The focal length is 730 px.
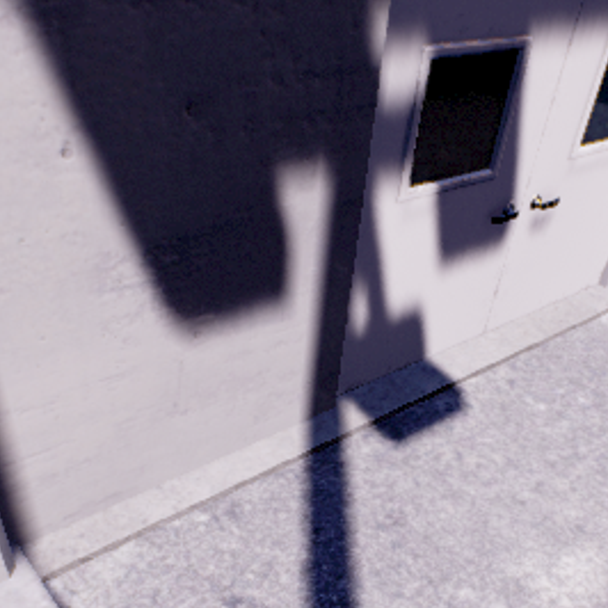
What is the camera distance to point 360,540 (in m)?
3.84

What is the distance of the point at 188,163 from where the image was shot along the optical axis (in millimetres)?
3169

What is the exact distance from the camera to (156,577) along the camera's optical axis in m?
3.59

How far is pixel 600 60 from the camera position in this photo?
4.61 metres

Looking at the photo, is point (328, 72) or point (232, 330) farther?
point (232, 330)

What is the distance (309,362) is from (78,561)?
5.25 ft

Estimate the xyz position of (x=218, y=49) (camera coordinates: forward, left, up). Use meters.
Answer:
(3.01, 0.28, 0.89)

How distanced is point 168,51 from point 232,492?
88.5 inches

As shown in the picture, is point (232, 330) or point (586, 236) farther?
point (586, 236)

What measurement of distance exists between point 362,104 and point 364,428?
6.44ft

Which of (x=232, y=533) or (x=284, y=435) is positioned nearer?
(x=232, y=533)

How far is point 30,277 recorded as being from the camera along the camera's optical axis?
301 cm

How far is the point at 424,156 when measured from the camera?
4.13m

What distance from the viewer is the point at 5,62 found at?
2.62 meters

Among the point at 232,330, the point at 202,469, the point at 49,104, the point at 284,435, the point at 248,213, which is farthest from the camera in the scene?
the point at 284,435

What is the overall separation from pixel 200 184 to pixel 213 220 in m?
0.19

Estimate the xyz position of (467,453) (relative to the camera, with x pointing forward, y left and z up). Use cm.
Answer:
(446, -104, -96)

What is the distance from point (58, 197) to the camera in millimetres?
2921

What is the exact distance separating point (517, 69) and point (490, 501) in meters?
2.43

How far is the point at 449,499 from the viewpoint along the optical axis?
413 cm

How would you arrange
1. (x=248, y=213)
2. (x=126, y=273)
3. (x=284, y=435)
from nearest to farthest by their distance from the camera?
(x=126, y=273), (x=248, y=213), (x=284, y=435)

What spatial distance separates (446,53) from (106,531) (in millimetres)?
2909

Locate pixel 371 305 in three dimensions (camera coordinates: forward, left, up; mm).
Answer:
(4471, -426, -37)
